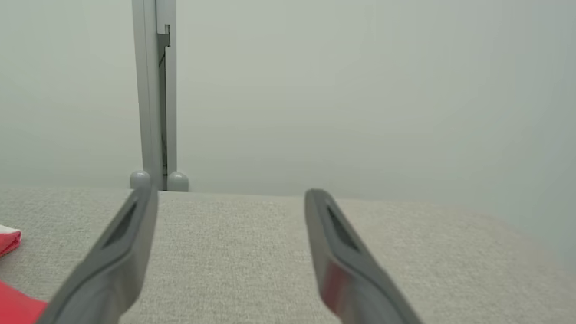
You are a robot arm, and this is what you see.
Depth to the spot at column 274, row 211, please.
386 mm
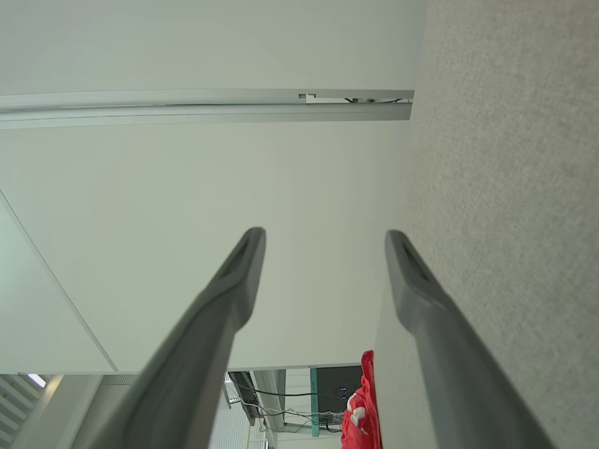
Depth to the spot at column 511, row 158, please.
157 mm
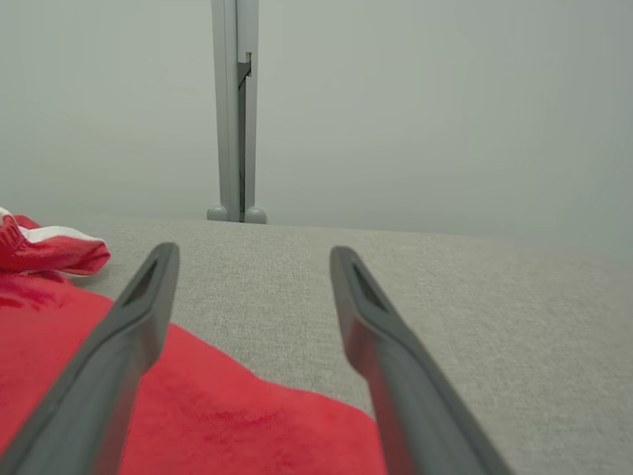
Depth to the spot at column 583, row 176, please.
682 mm
